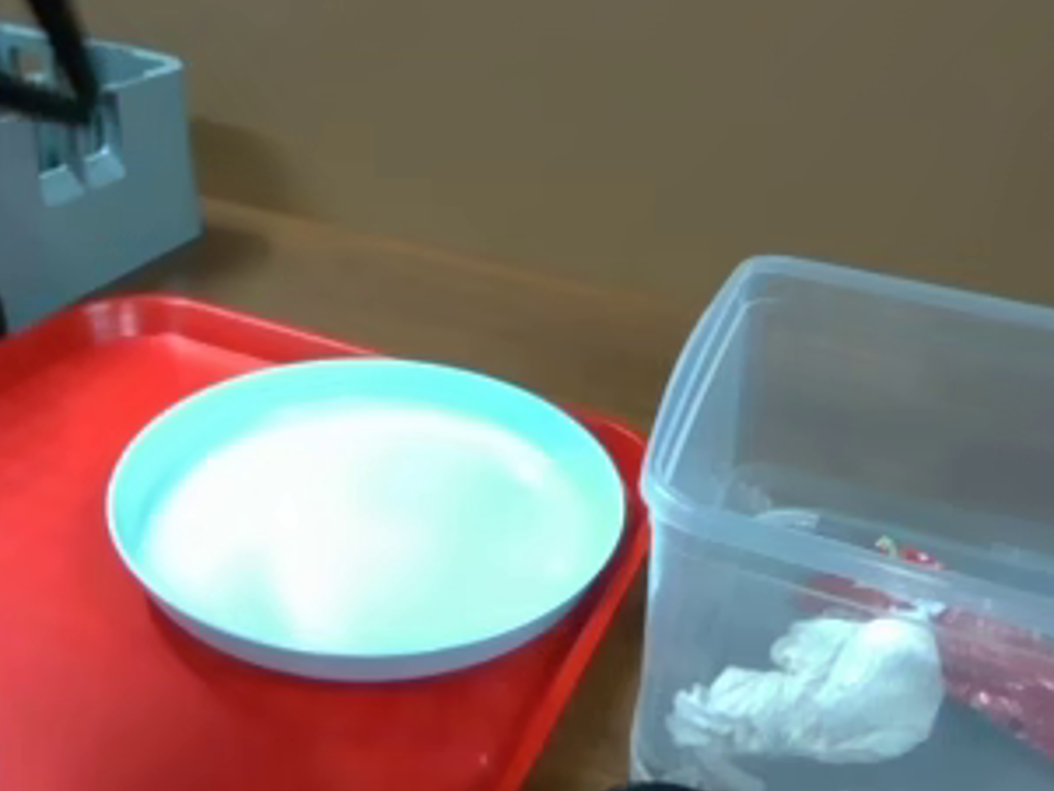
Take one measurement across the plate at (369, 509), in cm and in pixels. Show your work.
Physical size ≈ 17.8 cm
Opposite edges: (110, 519), (621, 519)
Size in pixels = 621 − 110 = 511 px
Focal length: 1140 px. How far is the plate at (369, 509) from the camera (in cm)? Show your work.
Depth = focal length × physical size ÷ size in pixels = 1140 × 17.8 ÷ 511 = 39.7 cm
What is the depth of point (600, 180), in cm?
62.2
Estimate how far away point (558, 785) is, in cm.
32.1
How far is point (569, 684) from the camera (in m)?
0.34
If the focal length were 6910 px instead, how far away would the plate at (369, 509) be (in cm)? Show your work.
Depth = focal length × physical size ÷ size in pixels = 6910 × 17.8 ÷ 511 = 240.7 cm
